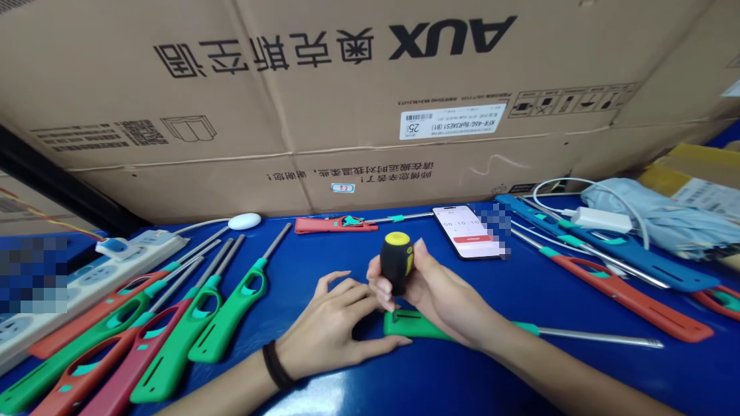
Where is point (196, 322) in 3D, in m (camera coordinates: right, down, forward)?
(-0.205, 0.179, 0.233)

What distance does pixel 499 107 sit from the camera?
313mm

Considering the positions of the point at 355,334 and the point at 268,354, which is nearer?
the point at 268,354

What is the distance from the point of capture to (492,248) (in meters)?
0.336

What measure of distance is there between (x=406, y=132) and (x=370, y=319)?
1.086ft

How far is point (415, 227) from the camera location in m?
0.397

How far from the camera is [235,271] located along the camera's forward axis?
324 mm

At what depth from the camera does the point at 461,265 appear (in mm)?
324

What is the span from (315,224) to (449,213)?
10.08 inches

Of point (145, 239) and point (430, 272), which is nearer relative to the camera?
point (430, 272)

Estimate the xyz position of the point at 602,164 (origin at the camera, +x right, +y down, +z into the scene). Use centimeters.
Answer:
(46.3, -11.3, 45.8)

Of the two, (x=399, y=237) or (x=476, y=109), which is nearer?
(x=399, y=237)

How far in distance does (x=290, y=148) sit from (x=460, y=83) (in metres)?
0.257

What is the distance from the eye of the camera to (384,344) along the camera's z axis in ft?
0.670

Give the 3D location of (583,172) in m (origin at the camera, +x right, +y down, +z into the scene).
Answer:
(0.431, -0.094, 0.461)

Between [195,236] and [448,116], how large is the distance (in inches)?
20.18

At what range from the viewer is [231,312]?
0.794 ft

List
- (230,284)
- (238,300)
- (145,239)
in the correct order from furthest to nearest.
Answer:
(145,239) → (230,284) → (238,300)

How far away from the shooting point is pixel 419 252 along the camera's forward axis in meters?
0.158

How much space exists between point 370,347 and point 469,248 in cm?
23.0

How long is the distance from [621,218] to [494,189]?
194 mm

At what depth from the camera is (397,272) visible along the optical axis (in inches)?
6.22

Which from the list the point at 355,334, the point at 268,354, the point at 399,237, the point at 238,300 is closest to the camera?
the point at 399,237
